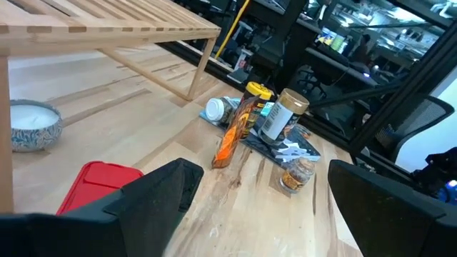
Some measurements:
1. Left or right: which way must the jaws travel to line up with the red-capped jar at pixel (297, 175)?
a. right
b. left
a.
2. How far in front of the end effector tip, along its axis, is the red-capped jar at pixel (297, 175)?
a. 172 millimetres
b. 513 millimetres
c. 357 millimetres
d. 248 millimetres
d.
